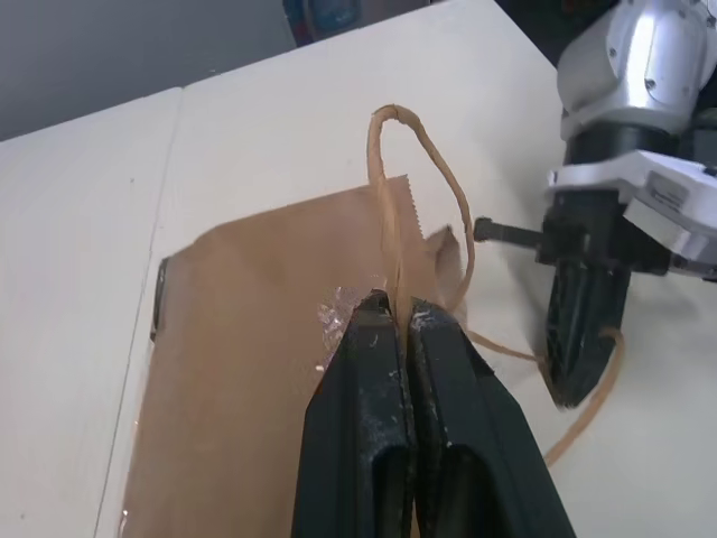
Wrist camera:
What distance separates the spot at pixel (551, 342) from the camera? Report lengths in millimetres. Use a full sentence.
The photo places the spot at pixel (551, 342) at a depth of 213 mm.
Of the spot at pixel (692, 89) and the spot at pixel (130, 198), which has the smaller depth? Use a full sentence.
Between the spot at pixel (692, 89) and the spot at pixel (130, 198), the one closer to the camera is the spot at pixel (692, 89).
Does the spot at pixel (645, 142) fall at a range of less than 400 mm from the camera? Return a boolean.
true
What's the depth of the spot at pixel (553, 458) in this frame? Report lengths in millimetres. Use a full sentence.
The spot at pixel (553, 458) is at a depth of 199 mm.
